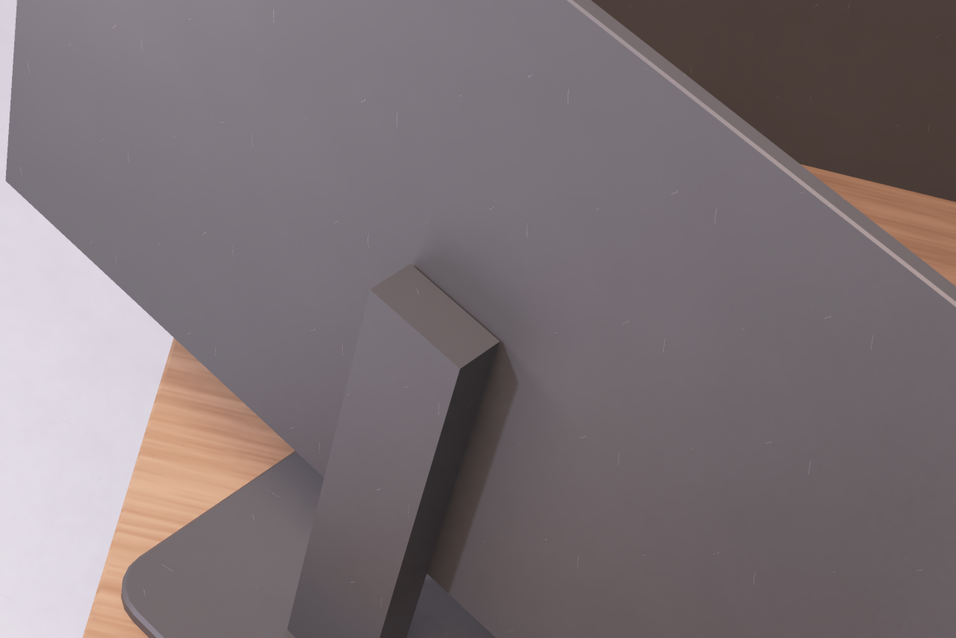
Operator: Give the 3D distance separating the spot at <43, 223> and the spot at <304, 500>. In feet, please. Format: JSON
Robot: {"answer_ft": 4.3}
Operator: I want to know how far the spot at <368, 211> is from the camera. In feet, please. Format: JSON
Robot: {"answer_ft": 3.4}
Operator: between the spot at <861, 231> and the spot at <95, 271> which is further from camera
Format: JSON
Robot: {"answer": "spot at <95, 271>"}
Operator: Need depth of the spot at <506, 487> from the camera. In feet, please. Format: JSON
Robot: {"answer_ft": 3.5}
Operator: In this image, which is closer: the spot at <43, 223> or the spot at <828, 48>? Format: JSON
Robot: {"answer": "spot at <828, 48>"}
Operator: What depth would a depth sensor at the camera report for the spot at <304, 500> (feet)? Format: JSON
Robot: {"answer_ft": 4.2}
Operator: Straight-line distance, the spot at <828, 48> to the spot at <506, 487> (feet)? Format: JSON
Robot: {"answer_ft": 1.7}
